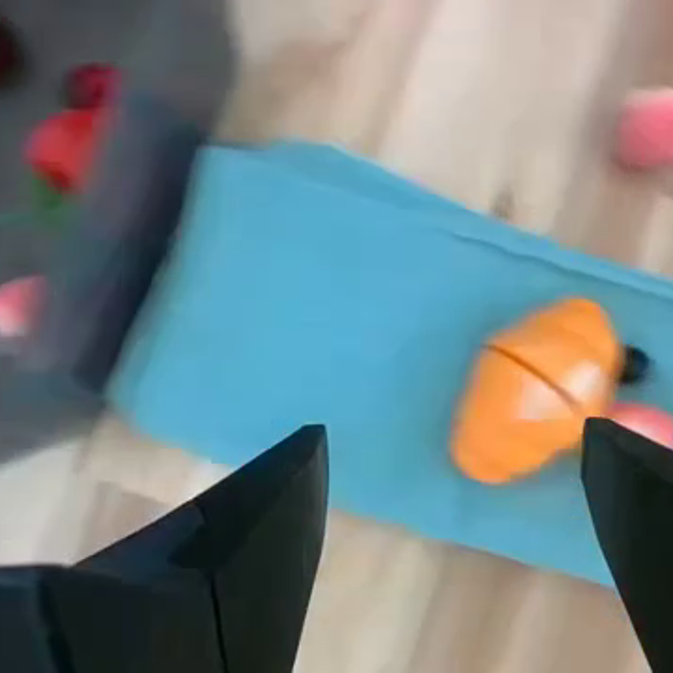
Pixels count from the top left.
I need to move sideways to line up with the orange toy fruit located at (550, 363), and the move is thirty-eight millimetres to the right.
